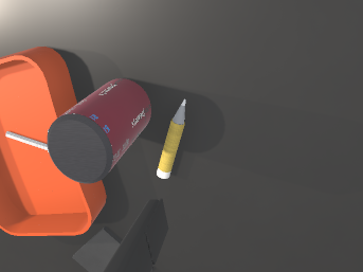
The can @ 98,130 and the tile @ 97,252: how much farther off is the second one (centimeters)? 21.1 centimetres
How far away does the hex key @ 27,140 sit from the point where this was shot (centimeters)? 48.8 centimetres
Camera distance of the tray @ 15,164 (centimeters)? 51.8 centimetres
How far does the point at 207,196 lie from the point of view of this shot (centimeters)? 46.9 centimetres
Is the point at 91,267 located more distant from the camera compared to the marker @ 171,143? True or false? true
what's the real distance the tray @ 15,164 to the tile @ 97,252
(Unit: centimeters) 16.5 centimetres
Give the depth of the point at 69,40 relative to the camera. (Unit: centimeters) 43.3 centimetres
